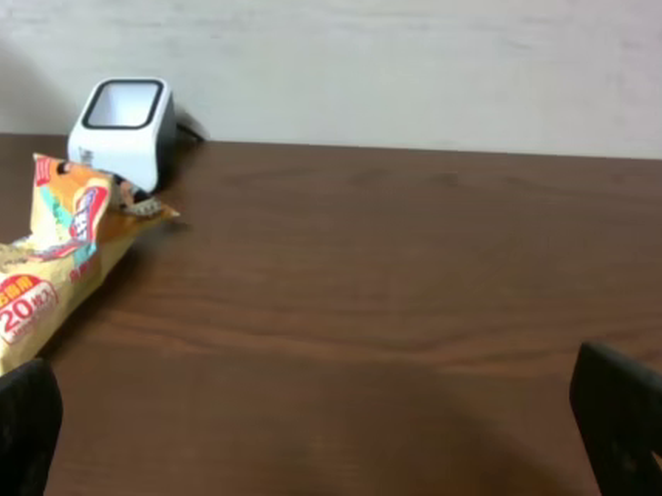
To grasp the bag near 8,283, the jaws have to slide left.
Depth-wise, along the approach, the bag near 8,283 lies in front of the fingers by 18.4 cm.
